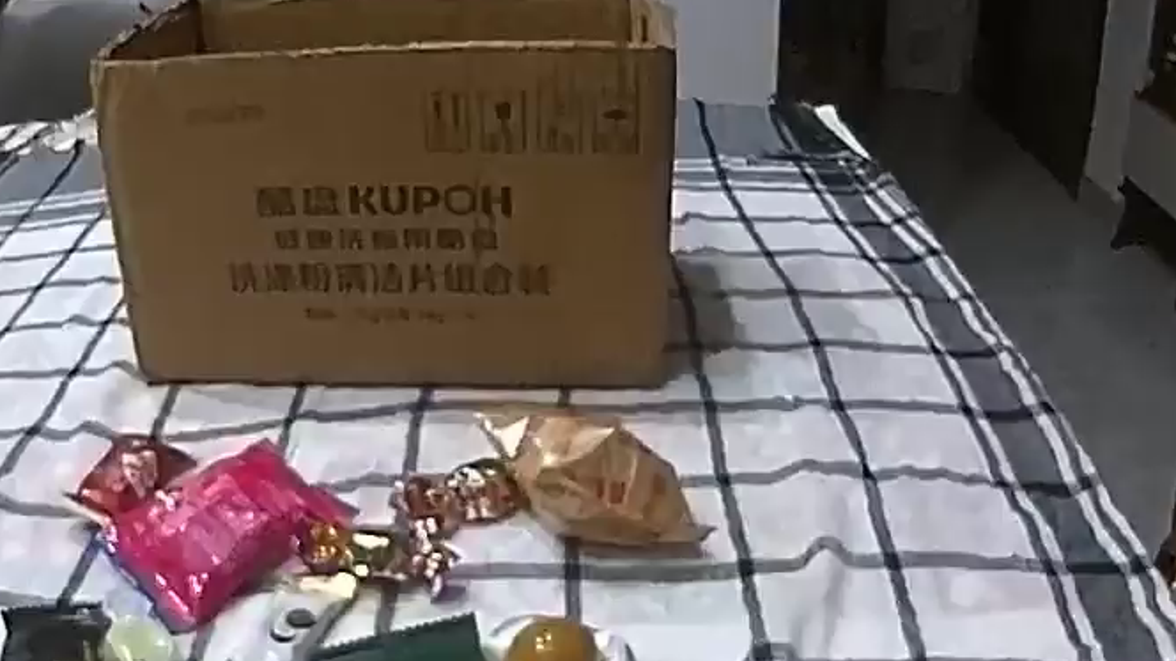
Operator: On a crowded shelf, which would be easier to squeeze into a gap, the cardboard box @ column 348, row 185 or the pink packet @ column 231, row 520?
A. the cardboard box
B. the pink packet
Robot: B
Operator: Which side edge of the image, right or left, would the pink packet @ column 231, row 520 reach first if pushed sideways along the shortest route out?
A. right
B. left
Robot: B
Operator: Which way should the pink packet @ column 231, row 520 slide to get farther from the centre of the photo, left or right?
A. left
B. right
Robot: A
